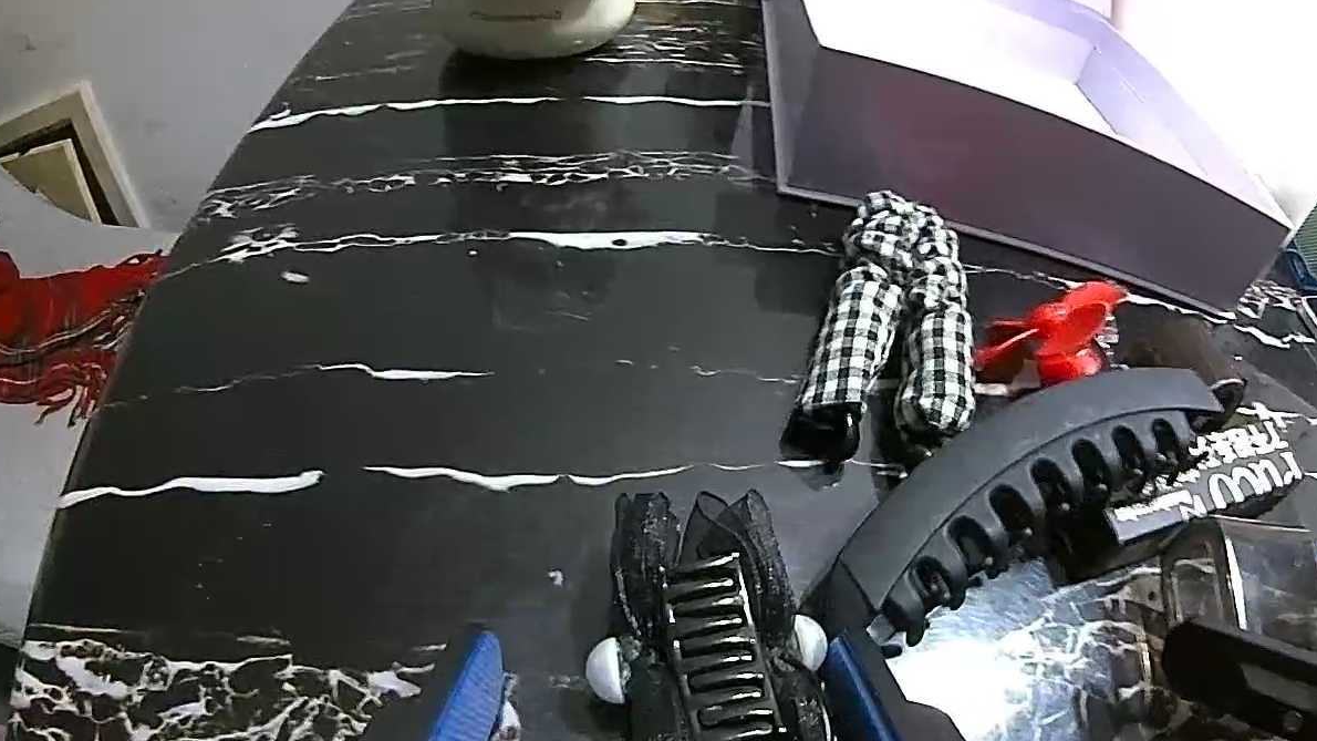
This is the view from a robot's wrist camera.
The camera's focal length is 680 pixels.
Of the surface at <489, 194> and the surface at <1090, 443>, the surface at <489, 194> is lower.
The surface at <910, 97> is 1.9 inches above the table.
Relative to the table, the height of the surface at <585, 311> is 0.0 inches.
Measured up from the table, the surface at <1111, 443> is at 1.4 inches.
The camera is 5.2 inches above the table.
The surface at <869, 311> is 0.8 inches above the table.
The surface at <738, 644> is 1.2 inches above the table.
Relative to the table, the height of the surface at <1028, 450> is 1.3 inches.
